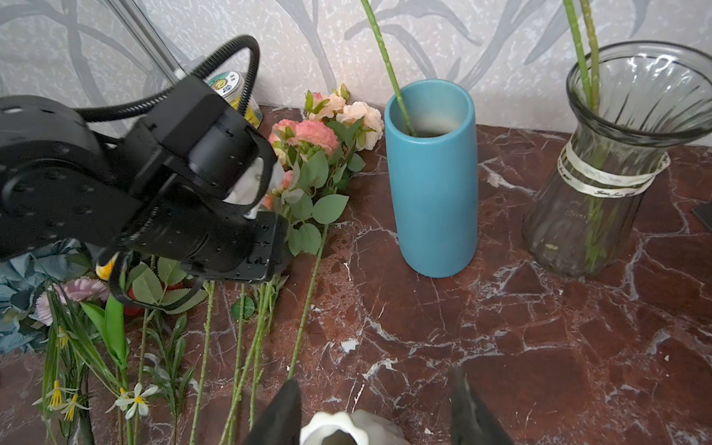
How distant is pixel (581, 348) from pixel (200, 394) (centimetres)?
44.1
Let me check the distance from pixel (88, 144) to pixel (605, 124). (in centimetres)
31.9
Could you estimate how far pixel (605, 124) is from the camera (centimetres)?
20.4
